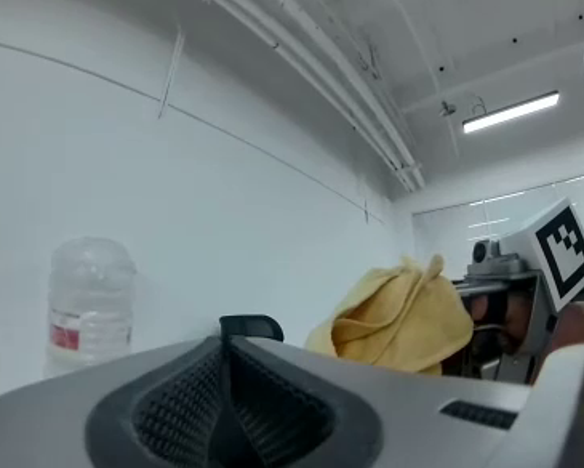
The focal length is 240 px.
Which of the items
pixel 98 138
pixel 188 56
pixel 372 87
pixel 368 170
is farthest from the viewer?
pixel 368 170

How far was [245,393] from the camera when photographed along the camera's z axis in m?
0.09

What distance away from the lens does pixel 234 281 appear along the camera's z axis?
1137 millimetres

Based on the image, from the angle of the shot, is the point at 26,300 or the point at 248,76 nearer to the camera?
the point at 26,300

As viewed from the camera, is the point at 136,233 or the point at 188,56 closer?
the point at 136,233

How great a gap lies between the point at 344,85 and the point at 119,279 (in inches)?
73.60

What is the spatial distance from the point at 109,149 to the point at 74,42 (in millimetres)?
570

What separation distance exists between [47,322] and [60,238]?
0.29m

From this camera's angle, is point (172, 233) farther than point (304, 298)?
No

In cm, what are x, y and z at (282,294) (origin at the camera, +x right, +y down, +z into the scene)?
(-4.8, 35.0, 141.1)

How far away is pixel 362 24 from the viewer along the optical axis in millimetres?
1932

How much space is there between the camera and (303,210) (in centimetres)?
170.6

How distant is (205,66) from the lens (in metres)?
1.18

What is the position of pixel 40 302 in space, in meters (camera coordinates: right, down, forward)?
(-0.756, 0.235, 0.478)

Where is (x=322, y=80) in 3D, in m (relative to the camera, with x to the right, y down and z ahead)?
(0.261, -1.058, 1.564)

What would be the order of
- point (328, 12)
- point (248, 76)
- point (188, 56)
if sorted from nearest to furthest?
1. point (188, 56)
2. point (248, 76)
3. point (328, 12)

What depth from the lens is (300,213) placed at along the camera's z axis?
1.67 metres

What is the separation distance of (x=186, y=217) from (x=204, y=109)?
2.007 ft

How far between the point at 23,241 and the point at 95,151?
422 mm

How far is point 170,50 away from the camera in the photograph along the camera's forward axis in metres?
0.99

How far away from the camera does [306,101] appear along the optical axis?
207.5cm

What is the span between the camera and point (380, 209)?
3174 mm

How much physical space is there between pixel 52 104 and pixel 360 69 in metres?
2.32
